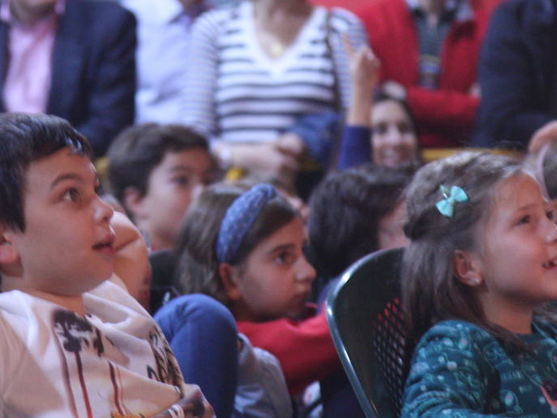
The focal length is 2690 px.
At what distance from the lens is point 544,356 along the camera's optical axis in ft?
14.4

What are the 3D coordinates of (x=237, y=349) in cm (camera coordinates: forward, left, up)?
(479, 7, -25)

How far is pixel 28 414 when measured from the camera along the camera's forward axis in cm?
356

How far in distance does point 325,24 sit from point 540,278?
4.29 metres

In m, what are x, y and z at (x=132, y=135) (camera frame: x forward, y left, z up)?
(7.12, 0.39, 0.20)

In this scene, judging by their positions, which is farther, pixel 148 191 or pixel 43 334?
pixel 148 191

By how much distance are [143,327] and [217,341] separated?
56 cm

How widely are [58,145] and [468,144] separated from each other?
183 inches

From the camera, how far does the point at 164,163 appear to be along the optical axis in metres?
6.99

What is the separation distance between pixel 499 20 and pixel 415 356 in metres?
4.69

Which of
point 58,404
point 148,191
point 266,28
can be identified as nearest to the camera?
point 58,404

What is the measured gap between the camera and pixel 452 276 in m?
4.49

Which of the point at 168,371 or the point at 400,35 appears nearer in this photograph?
the point at 168,371

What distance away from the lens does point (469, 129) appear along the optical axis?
8.91 meters

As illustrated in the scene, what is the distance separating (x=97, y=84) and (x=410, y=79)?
3.83ft

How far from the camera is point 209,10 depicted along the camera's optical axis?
31.9 feet

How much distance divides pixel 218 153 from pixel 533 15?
1.37 m

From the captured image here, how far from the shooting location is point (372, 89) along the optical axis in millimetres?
8007

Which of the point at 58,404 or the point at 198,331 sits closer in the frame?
the point at 58,404

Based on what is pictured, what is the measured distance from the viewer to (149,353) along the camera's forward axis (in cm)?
391

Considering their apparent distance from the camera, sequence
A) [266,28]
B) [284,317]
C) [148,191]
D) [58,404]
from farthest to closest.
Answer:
[266,28]
[148,191]
[284,317]
[58,404]

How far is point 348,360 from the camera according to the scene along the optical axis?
163 inches

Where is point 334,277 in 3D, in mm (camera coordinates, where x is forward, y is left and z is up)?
(6435, -134, -164)
